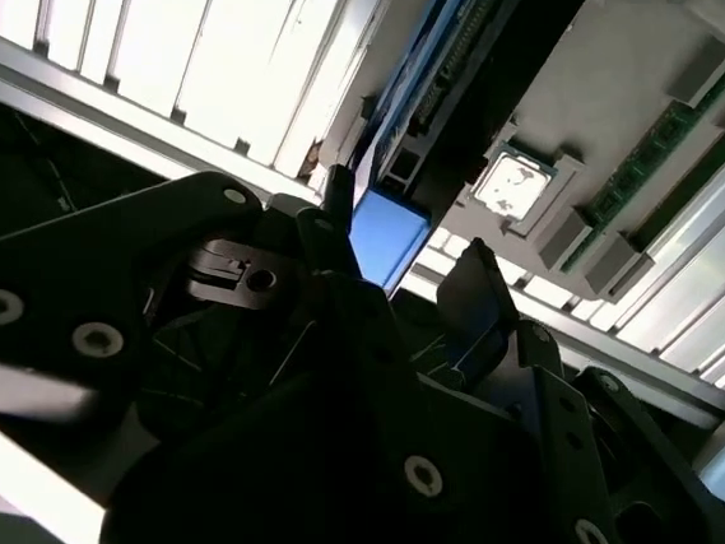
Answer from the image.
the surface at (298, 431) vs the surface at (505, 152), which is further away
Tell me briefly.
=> The surface at (505, 152), by depth.
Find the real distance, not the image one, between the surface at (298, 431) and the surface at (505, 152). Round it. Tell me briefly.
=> Somewhere around 23 centimeters.
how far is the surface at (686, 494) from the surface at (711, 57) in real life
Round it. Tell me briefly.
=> Roughly 24 centimeters.
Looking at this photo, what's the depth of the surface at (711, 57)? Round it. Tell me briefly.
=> About 24 centimeters.
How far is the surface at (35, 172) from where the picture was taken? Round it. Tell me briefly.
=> Approximately 120 centimeters.
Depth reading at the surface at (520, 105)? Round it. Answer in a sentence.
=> It's 27 centimeters away.
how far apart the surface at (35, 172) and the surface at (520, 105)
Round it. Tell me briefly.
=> 129 centimeters or so.
